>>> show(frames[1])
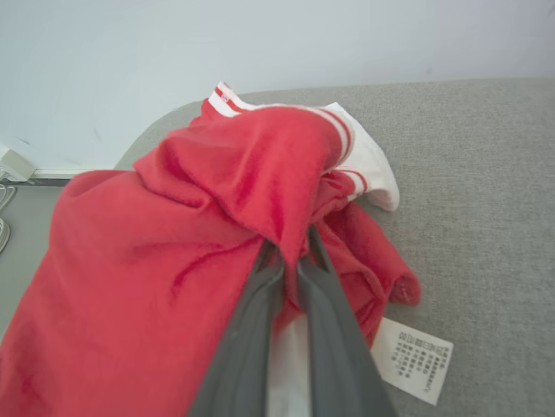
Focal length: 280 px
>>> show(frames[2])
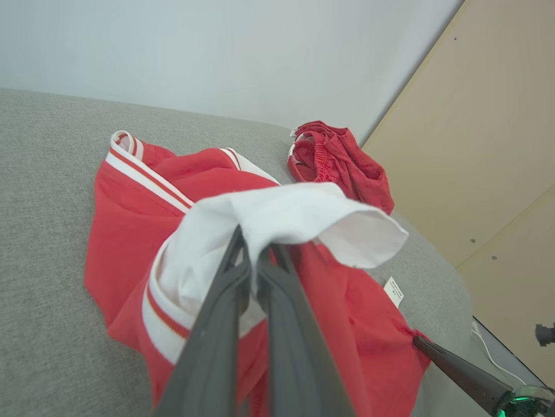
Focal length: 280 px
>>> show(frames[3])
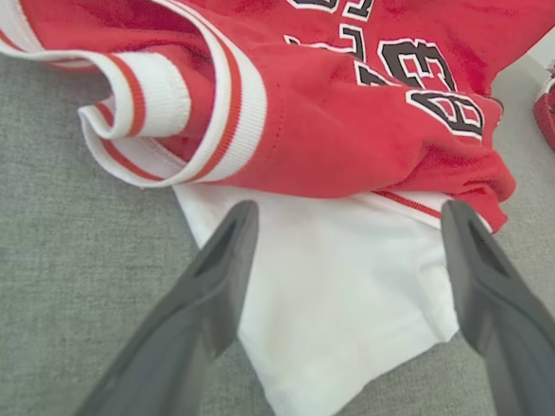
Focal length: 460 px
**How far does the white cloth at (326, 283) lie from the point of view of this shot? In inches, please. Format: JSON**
{"estimate_in": 6.7}

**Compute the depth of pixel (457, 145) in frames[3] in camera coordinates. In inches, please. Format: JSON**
{"estimate_in": 6.8}

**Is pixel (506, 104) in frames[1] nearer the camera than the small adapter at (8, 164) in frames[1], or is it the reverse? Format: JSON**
{"estimate": "pixel (506, 104) in frames[1]"}

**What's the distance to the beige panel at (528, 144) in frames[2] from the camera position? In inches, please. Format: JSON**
{"estimate_in": 35.4}

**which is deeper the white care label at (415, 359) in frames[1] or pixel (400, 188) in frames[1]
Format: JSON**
{"estimate": "pixel (400, 188) in frames[1]"}

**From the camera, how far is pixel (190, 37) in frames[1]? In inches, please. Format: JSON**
{"estimate_in": 14.3}

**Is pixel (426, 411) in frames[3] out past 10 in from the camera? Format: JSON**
{"estimate": false}

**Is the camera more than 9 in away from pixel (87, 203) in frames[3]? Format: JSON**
{"estimate": false}

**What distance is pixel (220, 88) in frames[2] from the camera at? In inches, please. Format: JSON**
{"estimate_in": 23.0}

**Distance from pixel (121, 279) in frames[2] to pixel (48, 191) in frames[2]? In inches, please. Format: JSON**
{"estimate_in": 3.5}

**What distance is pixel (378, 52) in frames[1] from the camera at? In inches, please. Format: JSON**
{"estimate_in": 12.7}

